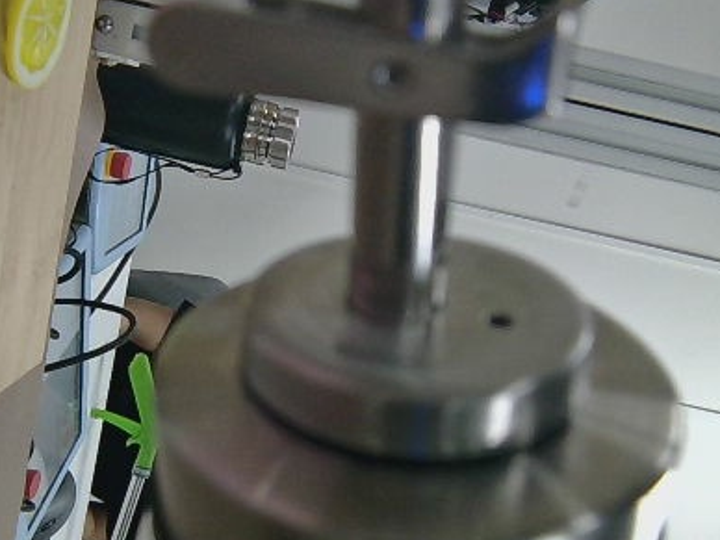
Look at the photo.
### Is it more than 7.1 cm from the camera to the surface at x=494, y=381? Yes or no?
yes

### Say how far the surface at x=531, y=67 is from the surface at x=494, y=381. Round it.
5 cm

### Compare the depth of the surface at x=680, y=117 and the surface at x=563, y=351; which is closer to the camera?
the surface at x=563, y=351

### What is the depth value of the surface at x=531, y=67? Round it.
14 cm

